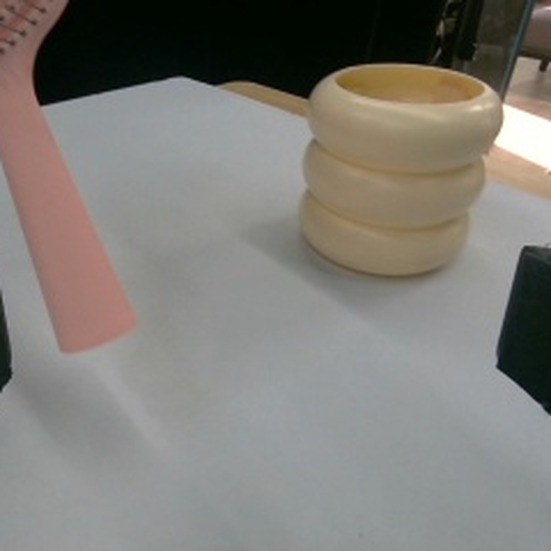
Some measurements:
Question: To set a sponge in the same half of the image as the cream holder at column 405, row 120, should the robot put it in the right or left half?
Answer: right

Question: If the frame stays fixed, which way must the picture move to put the cream holder at column 405, row 120 in the centre, left or right?
Answer: left

